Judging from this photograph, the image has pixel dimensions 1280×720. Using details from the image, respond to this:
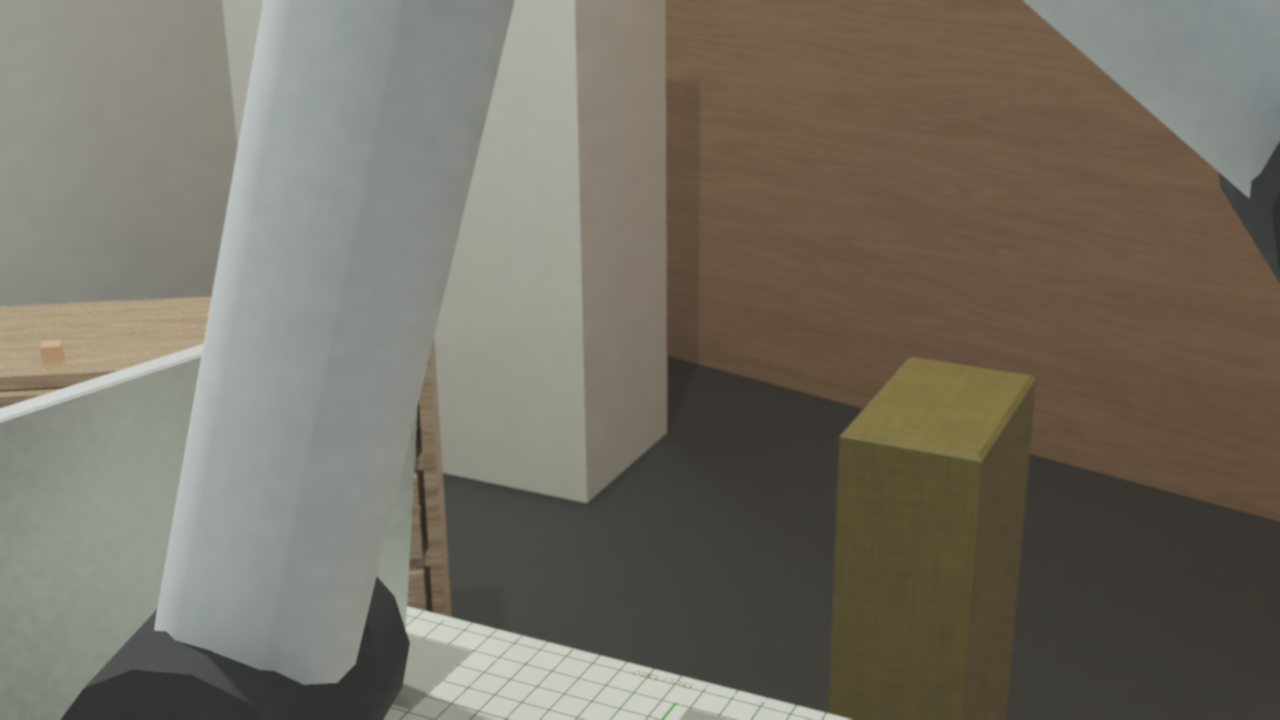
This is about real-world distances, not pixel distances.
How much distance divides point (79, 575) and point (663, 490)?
2170mm

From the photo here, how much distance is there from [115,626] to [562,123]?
190.8 centimetres

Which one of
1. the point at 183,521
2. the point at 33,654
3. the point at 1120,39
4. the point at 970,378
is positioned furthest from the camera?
the point at 970,378

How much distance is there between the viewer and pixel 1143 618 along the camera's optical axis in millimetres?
2340

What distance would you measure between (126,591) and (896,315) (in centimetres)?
245.9

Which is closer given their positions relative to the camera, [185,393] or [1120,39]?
[1120,39]

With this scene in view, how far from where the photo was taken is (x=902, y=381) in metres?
1.30

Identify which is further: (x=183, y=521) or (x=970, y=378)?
(x=970, y=378)

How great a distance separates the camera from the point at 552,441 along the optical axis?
8.854 feet

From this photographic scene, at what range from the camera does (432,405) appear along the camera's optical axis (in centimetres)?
169.9

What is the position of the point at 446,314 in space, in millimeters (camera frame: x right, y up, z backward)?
(-335, 79, -2708)

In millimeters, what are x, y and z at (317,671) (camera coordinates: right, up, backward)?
(-98, -95, -475)

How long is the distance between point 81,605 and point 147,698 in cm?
18.1

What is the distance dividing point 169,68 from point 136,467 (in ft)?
9.76

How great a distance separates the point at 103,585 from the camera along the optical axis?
2.047 feet

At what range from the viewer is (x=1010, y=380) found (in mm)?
1304

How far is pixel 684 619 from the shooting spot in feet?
7.71

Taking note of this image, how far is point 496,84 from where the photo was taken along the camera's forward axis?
251.0cm

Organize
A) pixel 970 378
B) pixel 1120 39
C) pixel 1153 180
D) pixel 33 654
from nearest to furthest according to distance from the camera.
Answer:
pixel 1120 39 → pixel 33 654 → pixel 970 378 → pixel 1153 180

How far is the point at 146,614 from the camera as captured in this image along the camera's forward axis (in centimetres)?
64.8

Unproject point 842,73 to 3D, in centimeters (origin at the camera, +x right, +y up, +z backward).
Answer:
(37.6, 53.2, -290.4)

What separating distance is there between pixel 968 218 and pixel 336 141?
253.0 cm
